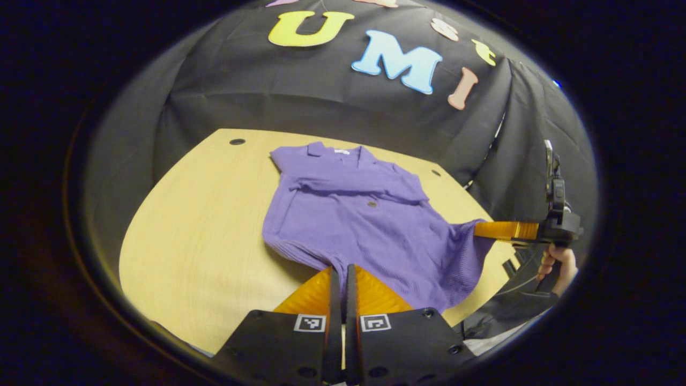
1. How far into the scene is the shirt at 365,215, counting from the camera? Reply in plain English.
The estimated depth of the shirt at 365,215 from the camera is 35.4 cm.
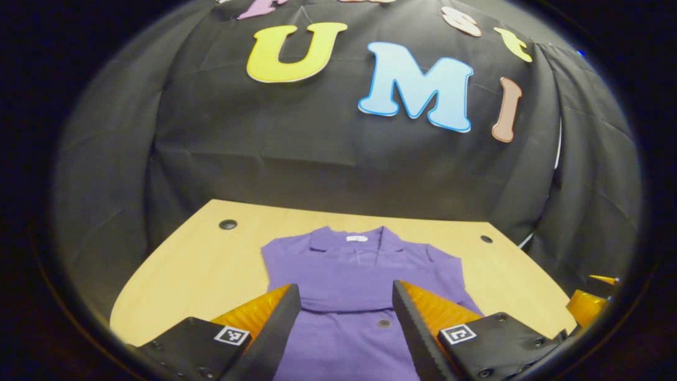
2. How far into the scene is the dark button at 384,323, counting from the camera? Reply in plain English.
The estimated depth of the dark button at 384,323 from the camera is 26.6 cm.
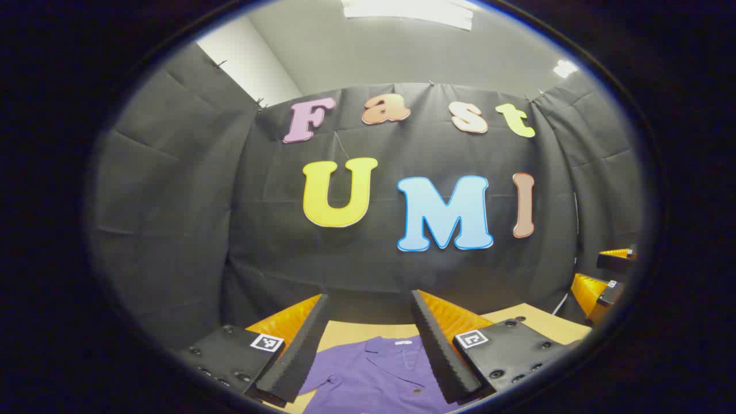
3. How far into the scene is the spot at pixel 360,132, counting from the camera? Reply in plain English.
The estimated depth of the spot at pixel 360,132 from the camera is 87.7 cm.
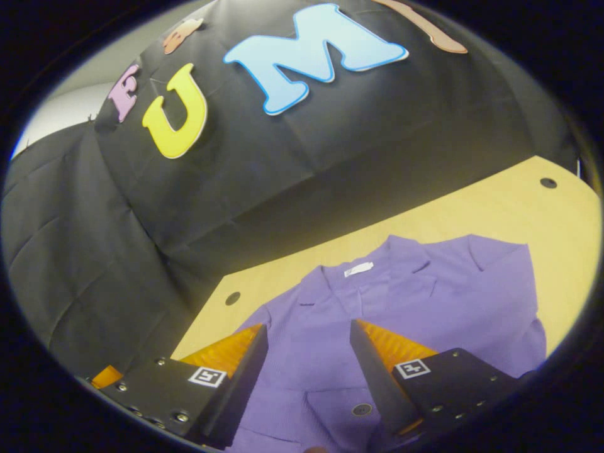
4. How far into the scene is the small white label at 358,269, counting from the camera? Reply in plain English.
The estimated depth of the small white label at 358,269 from the camera is 33.2 cm.
